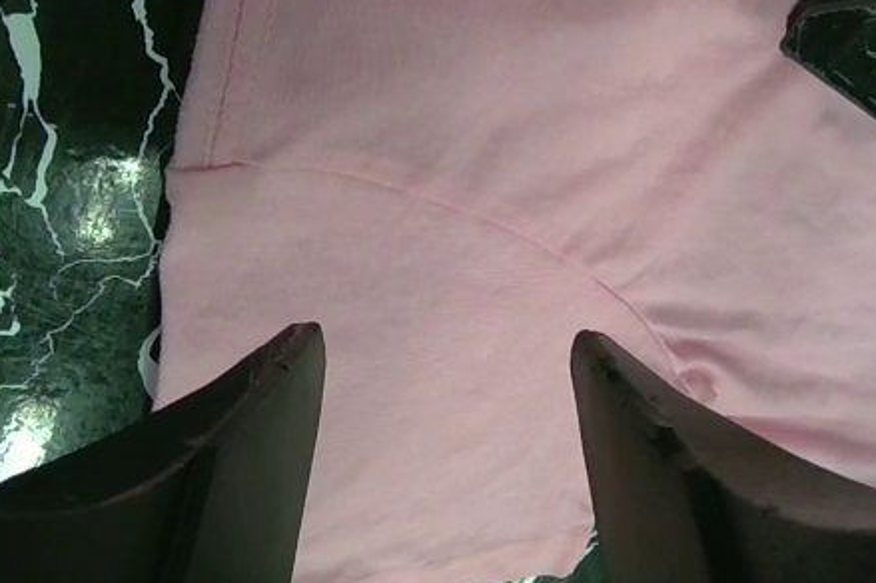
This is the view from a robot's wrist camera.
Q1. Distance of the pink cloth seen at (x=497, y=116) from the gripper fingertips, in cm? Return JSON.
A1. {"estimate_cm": 6.9}

